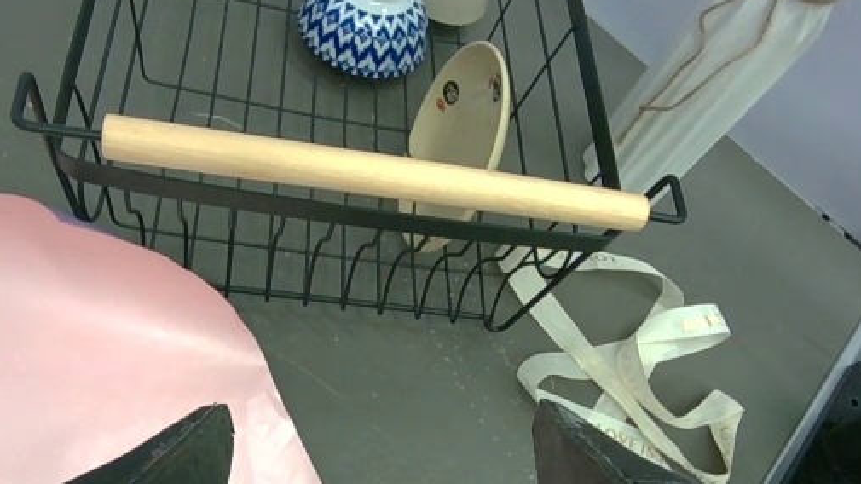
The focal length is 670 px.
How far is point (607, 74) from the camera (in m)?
0.688
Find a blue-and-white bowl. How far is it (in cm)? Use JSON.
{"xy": [360, 14], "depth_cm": 53.4}
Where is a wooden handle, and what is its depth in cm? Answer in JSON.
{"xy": [145, 142], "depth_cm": 26.8}
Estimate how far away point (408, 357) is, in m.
0.482
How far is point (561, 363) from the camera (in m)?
0.509
